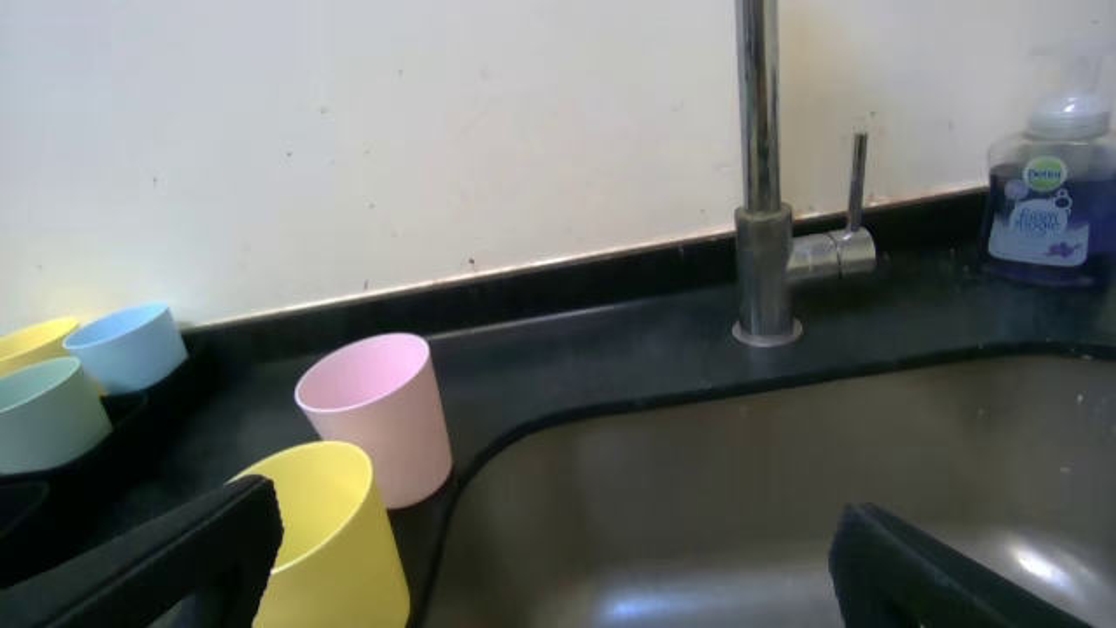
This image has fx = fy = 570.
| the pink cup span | 9.9 centimeters. |
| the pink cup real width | 6.6 centimeters. |
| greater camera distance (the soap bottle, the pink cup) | The soap bottle. |
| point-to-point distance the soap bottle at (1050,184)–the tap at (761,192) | 19.9 centimeters. |
